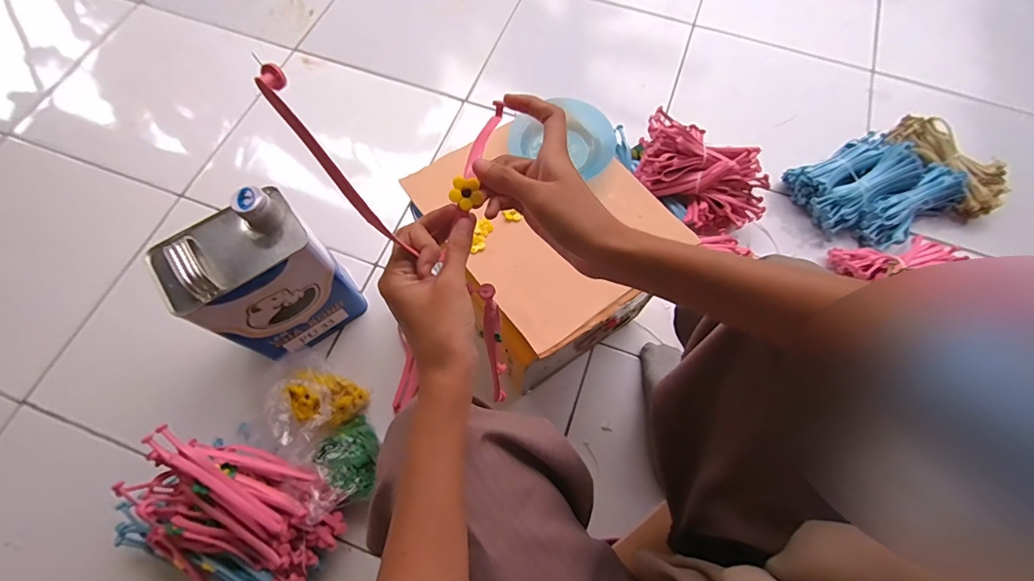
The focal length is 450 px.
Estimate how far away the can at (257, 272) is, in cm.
60.6
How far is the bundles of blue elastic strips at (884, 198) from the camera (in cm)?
80.8
